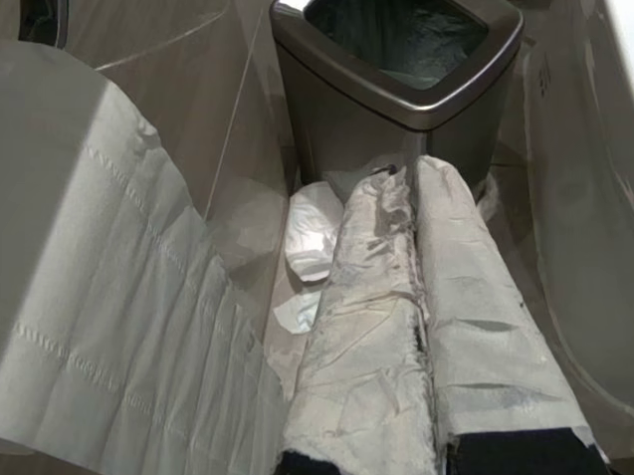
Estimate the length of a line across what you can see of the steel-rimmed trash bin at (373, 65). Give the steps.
True size ≈ 22.9 cm
Edges: (281, 69), (513, 60)
Size in the image = √((513 - 281)² + (69 - 60)²) = 232 px
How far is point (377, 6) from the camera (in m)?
0.71
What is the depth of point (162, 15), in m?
0.43
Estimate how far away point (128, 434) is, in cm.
21.4
